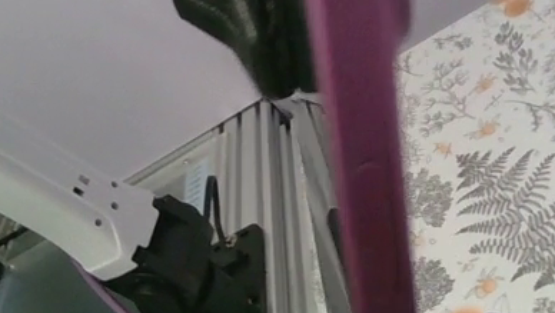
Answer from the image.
The distance from the camera to the spot at column 468, row 87 is 23.2 inches.
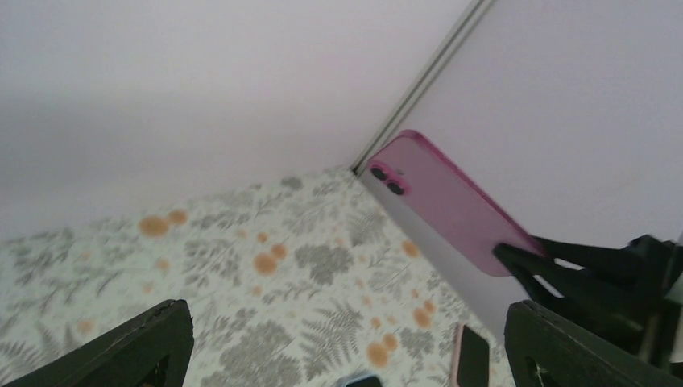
The distance from the camera to the spot at column 430, row 250 is 33.7 inches.
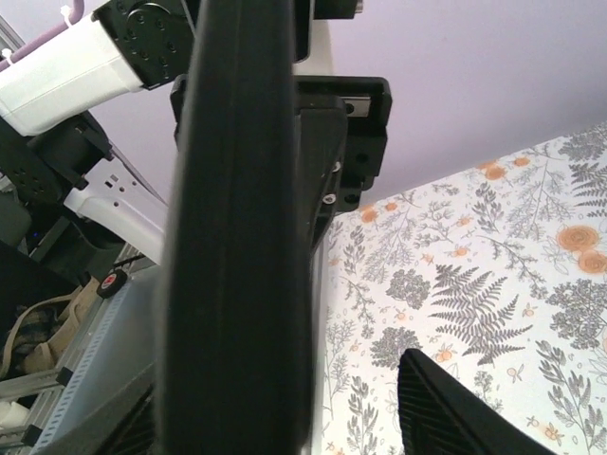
The distance from the camera to the spot at column 4, row 316 is 48.6 inches.
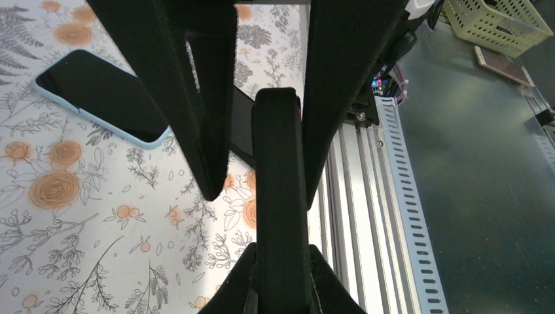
The distance from the camera to the spot at column 331, row 53 is 2.7 inches.
